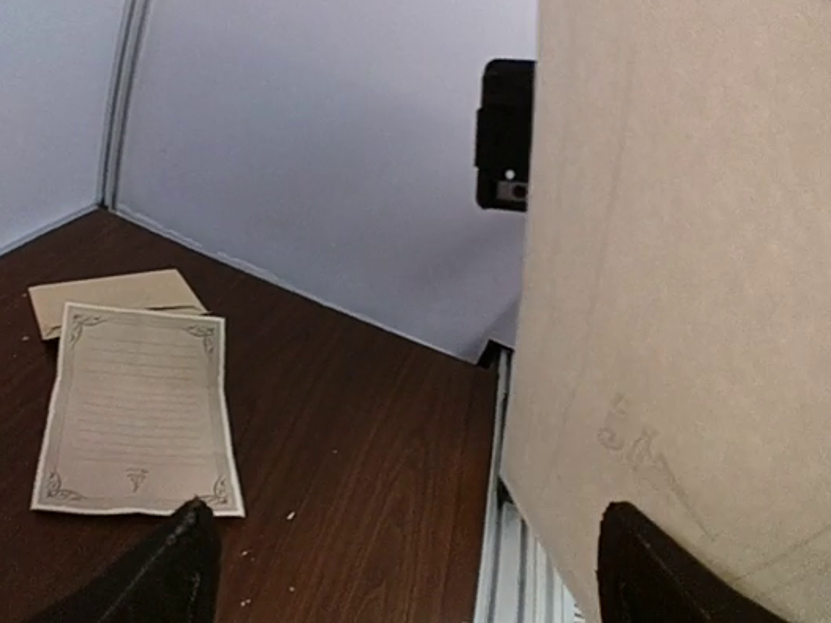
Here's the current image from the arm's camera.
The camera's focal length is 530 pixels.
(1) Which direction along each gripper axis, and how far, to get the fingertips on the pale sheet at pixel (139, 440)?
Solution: 10.0 inches to the left / 9.9 inches down / 10.5 inches forward
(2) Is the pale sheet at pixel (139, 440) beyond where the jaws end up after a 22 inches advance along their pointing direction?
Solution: No
